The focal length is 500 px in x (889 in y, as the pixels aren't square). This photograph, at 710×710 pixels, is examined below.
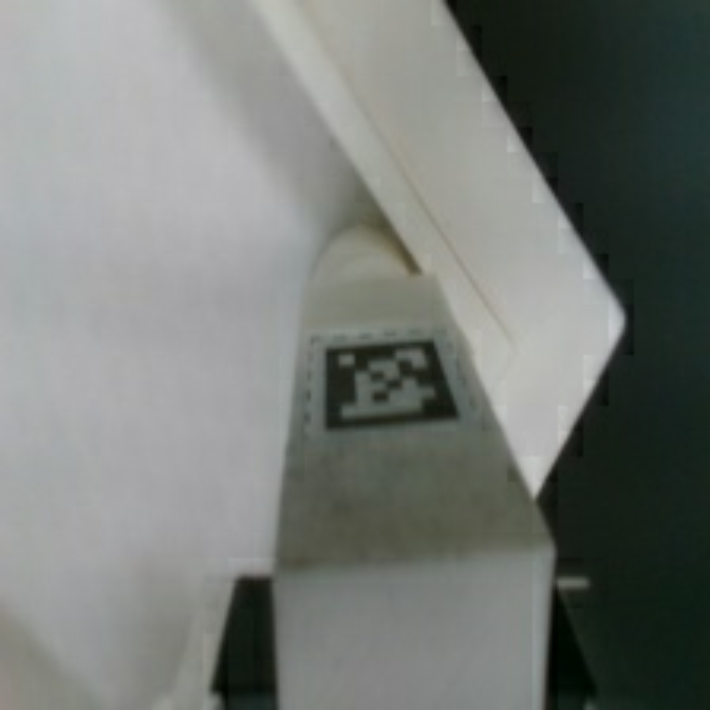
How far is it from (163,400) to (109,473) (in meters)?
0.020

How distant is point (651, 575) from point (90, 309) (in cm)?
18.3

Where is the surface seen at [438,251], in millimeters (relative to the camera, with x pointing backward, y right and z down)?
(-117, 18, -13)

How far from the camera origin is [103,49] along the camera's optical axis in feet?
0.412

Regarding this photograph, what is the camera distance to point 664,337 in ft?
0.515

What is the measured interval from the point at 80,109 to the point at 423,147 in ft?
0.284

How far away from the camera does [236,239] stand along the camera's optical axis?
0.137 metres

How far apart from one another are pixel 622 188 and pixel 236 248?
4.42 inches

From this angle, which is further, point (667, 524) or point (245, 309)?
point (667, 524)

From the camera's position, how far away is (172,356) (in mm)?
140

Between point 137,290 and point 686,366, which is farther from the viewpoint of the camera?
point 686,366

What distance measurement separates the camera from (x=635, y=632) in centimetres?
17.5

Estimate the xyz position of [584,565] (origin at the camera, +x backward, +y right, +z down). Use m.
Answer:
(-0.168, 0.075, 0.041)

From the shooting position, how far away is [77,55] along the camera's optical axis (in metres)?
0.125

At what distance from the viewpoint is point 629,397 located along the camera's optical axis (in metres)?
0.159

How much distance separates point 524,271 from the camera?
0.392 feet

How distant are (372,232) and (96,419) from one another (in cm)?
8.3

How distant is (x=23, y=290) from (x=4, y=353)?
0.039 ft

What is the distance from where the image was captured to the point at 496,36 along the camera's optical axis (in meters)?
0.137

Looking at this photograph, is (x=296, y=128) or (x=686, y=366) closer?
(x=296, y=128)

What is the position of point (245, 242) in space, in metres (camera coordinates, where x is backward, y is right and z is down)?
(-0.137, -0.031, -0.017)
